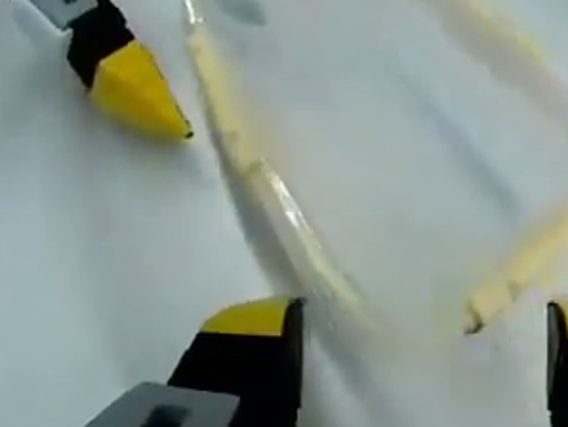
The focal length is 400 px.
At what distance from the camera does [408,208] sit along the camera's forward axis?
0.171 meters

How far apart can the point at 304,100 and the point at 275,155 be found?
0.039 metres

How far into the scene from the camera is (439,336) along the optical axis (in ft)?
0.469

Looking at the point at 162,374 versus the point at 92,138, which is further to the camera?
the point at 92,138

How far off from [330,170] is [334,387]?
0.096 metres

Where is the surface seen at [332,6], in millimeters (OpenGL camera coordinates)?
(28, 140, -251)

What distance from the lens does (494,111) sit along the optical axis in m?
0.195

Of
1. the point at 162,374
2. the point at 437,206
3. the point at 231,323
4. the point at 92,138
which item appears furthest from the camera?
the point at 92,138

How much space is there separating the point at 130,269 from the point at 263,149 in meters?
0.085

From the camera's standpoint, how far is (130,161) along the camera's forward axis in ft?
0.641

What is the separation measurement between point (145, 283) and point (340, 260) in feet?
0.272

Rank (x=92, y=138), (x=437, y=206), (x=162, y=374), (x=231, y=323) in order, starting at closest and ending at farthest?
(x=231, y=323) < (x=162, y=374) < (x=437, y=206) < (x=92, y=138)

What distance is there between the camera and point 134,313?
15.8 centimetres

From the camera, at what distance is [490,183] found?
0.173 metres

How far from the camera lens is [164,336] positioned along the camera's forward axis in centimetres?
15.3

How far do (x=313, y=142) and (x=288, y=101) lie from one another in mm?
30

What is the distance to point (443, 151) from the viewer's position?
0.184 meters

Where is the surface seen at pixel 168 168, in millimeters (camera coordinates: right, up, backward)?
(-57, 19, -191)

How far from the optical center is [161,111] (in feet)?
0.516

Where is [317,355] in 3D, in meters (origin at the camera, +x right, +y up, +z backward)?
(0.009, -0.053, -0.146)

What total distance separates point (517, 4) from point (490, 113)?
14.3 cm

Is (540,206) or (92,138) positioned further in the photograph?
(92,138)

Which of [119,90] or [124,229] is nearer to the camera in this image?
[119,90]
